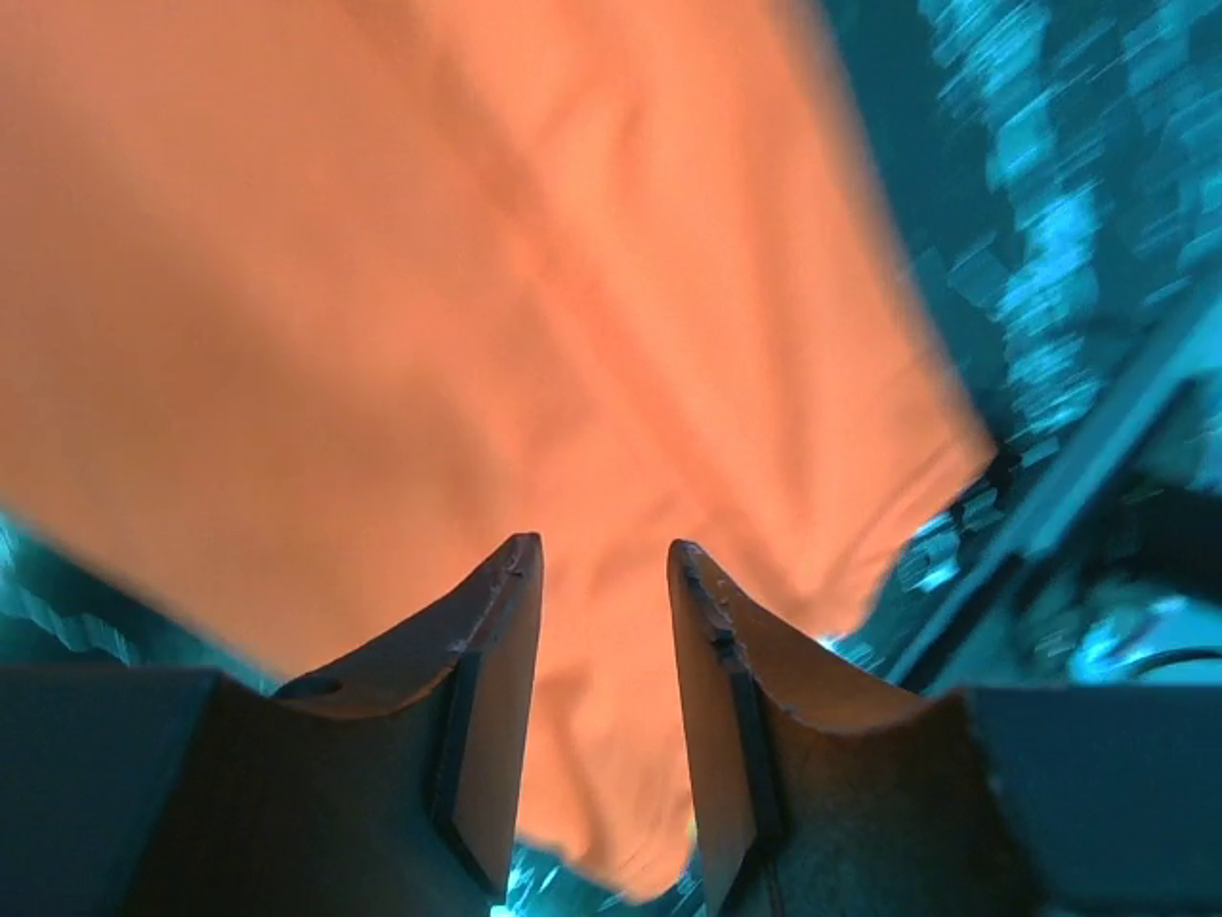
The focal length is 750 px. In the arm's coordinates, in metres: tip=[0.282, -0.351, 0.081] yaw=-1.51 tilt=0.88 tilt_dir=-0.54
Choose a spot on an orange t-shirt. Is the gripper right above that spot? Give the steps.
Orange t-shirt: pixel (384, 285)
Going straight down, the gripper lands at: (475, 501)
Offset right in the image: about -0.025 m
Offset up in the image: about 0.056 m
Image right, in the arm's axes = (cos(yaw), sin(yaw)) = (cos(-1.51), sin(-1.51)) = (0.061, -0.998)
Image up, in the arm's axes = (-sin(yaw), cos(yaw)) = (0.998, 0.061)
Move = offset right * image right + offset up * image up = -0.025 * (0.061, -0.998) + 0.056 * (0.998, 0.061) = (0.054, 0.028) m
Goal = tip + move = (0.282, -0.351) + (0.054, 0.028) = (0.336, -0.323) m
Length of the move = sqrt(0.054^2 + 0.028^2) = 0.061 m
Lined up (within 0.02 m)? 0.061 >= 0.02, so no
